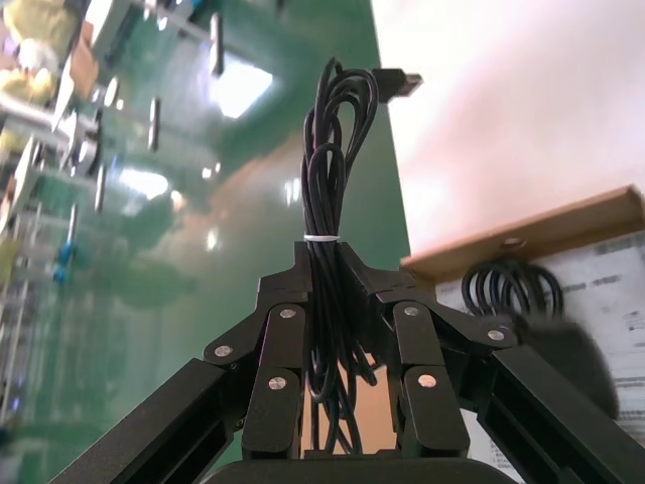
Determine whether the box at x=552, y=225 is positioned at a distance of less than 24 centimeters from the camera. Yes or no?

no

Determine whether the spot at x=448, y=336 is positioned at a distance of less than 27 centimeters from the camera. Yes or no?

yes

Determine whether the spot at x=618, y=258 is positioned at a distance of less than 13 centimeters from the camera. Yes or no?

no

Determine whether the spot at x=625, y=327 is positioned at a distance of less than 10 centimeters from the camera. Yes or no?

no

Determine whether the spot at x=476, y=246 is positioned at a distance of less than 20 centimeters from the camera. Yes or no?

no

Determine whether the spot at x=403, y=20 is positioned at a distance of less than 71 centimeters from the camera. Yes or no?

yes

